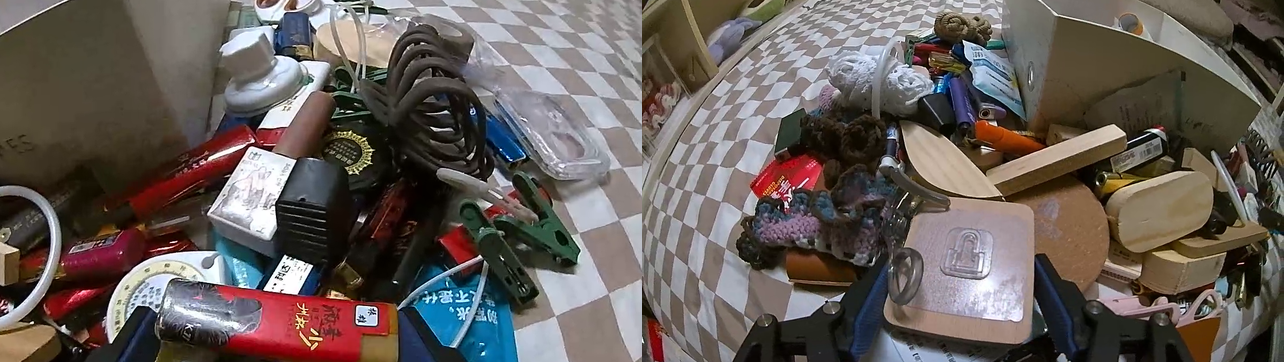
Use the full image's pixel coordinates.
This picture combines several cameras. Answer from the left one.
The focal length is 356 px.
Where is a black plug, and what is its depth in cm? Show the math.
Pixel: (312, 214)
Opposite edges: (310, 263), (319, 159)
Size in the image = sqrt((319 - 310)^2 + (263 - 159)^2) = 104 px
Physical size: about 3.9 cm
Distance from the camera = focal length * physical size / size in the image = 356 * 3.9 / 104 = 13.3 cm
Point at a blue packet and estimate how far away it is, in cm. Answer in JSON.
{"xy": [497, 341], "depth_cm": 10.8}
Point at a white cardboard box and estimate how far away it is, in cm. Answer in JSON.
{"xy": [73, 92], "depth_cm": 14.1}
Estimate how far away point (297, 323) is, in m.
0.107
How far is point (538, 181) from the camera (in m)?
0.149
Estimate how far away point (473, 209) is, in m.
0.129
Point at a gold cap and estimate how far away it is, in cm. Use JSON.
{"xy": [380, 351], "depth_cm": 10.2}
